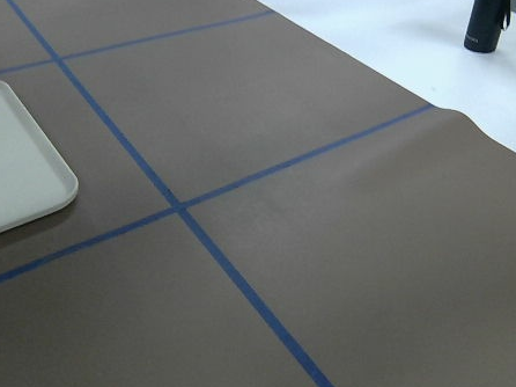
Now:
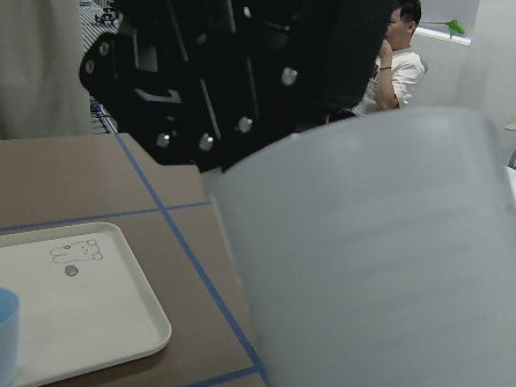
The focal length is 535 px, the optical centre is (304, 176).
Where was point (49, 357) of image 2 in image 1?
out of view
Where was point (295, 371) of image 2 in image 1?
moved
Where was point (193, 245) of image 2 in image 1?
[96, 93]
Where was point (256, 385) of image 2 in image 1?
[175, 224]
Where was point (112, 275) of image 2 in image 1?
[7, 135]
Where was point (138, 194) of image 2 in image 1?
[27, 45]
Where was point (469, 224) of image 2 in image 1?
moved
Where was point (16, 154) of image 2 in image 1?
out of view
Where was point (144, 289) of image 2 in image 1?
[44, 145]
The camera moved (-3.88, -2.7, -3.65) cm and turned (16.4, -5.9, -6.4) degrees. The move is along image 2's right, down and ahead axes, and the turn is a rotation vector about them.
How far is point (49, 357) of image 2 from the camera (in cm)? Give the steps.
Same point in image 1: out of view, so can't triangulate
Depth ≈ 56.4 cm
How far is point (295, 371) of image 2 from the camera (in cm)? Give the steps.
Same point in image 1: it moved, so can't triangulate
Depth ≈ 14.4 cm
